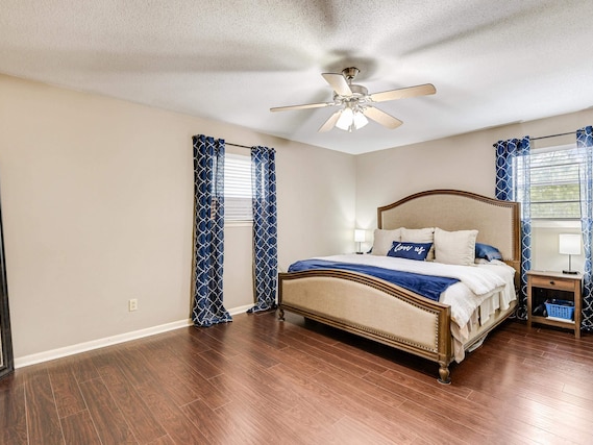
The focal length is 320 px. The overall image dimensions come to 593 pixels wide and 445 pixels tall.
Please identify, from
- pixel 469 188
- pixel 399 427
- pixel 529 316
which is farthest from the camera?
pixel 469 188

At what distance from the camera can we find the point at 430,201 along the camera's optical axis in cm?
459

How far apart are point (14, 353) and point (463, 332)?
11.8ft

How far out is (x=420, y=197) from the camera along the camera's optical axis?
15.5ft

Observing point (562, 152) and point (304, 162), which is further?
point (304, 162)

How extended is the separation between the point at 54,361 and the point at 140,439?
1.60 m

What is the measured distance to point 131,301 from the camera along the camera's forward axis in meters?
3.35

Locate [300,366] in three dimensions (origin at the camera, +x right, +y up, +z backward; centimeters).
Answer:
(4, -120, -267)

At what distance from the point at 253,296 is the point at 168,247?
1.34 meters

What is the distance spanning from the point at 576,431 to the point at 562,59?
2511 mm

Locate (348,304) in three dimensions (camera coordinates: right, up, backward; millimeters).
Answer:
(509, -799, -3098)

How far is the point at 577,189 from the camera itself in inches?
136

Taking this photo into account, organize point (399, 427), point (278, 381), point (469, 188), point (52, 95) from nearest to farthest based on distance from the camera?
point (399, 427), point (278, 381), point (52, 95), point (469, 188)

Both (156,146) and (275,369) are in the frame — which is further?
(156,146)

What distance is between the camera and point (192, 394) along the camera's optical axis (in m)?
2.27

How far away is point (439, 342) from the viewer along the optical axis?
7.83ft

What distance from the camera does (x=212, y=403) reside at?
2156mm

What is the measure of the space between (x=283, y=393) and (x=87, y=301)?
2093mm

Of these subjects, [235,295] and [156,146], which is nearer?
[156,146]

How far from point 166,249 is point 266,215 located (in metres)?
1.32

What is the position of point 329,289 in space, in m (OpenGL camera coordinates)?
(0.35, -0.69, -3.29)

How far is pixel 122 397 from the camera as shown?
2.25 m

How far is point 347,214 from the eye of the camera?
5.66 m
